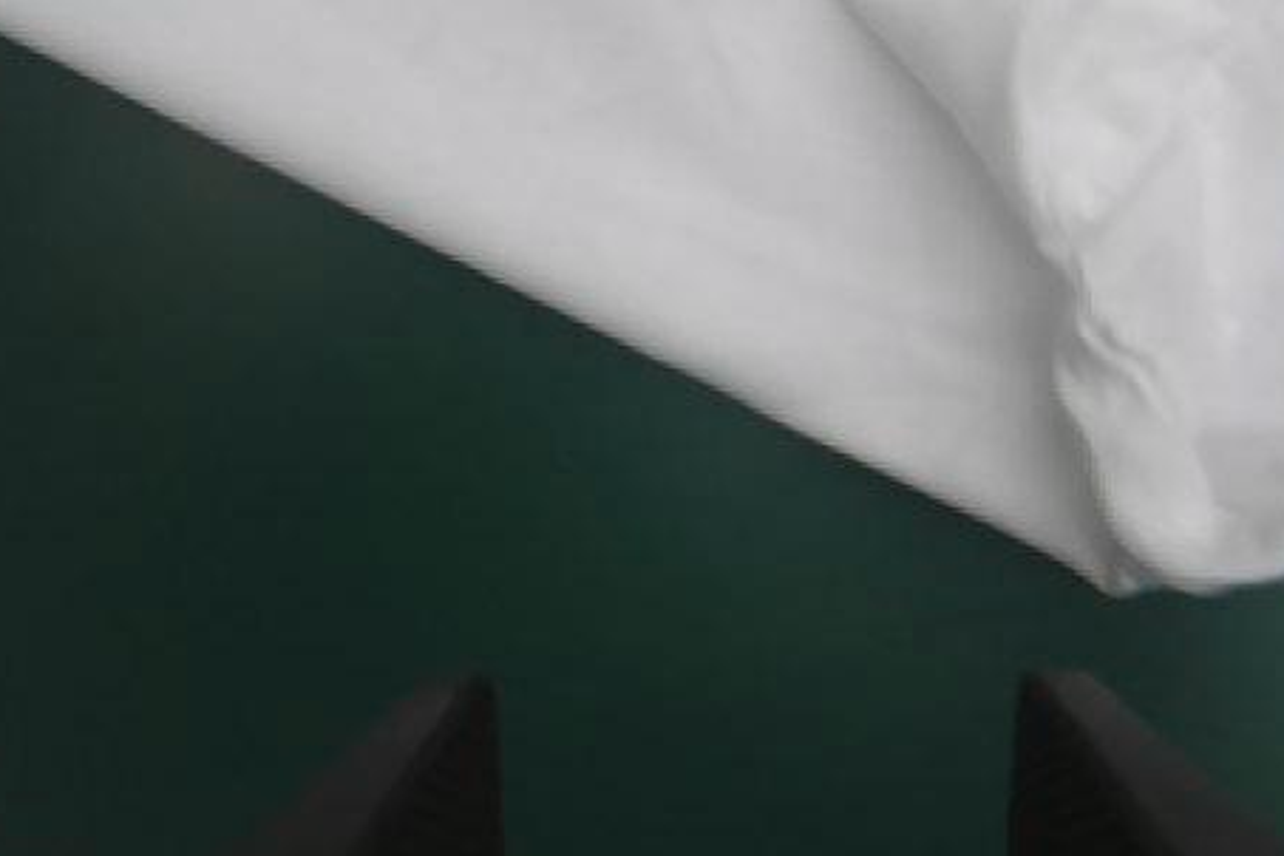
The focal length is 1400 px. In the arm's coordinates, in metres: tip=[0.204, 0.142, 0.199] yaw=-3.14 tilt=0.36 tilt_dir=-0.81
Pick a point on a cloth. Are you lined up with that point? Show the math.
Cloth: pixel (1138, 162)
Spot straight below the gripper: (910, 533)
Offset right in the image ~ 0.033 m
Offset up in the image ~ 0.062 m
Image right, in the arm's axes = (cos(yaw), sin(yaw)) = (cos(-3.14), sin(-3.14)) = (-1.000, -0.002)
Image up, in the arm's axes = (-sin(yaw), cos(yaw)) = (0.002, -1.000)
Move = offset right * image right + offset up * image up = 0.033 * (-1.000, -0.002) + 0.062 * (0.002, -1.000) = (-0.033, -0.062) m
Goal = tip + move = (0.204, 0.142) + (-0.033, -0.062) = (0.171, 0.080) m
Distance to move = sqrt((-0.033)**2 + (-0.062)**2) = 0.070 m
Lined up (within 0.02 m)? 0.070 >= 0.02, so no
